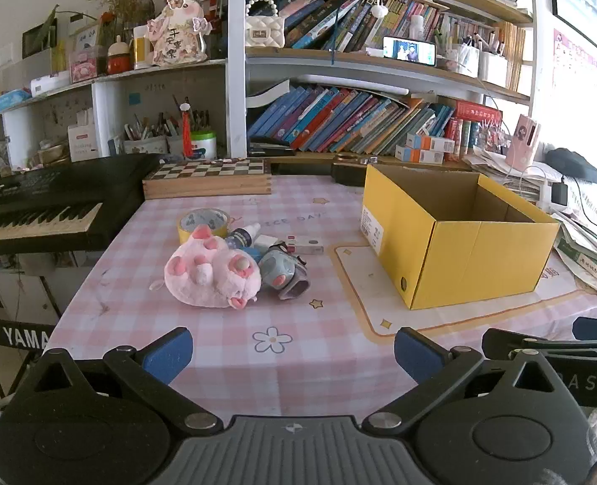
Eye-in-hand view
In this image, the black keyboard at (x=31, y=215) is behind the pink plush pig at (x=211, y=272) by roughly 9 inches.
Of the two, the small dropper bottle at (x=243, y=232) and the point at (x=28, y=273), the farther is the point at (x=28, y=273).
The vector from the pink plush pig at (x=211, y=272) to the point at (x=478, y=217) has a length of 19 inches.
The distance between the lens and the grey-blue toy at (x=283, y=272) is 13 inches.
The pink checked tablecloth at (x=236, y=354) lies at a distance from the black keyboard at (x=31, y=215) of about 25 inches.
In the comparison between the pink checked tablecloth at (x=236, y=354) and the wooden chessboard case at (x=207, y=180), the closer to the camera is the pink checked tablecloth.
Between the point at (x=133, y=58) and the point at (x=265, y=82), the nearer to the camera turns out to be the point at (x=133, y=58).
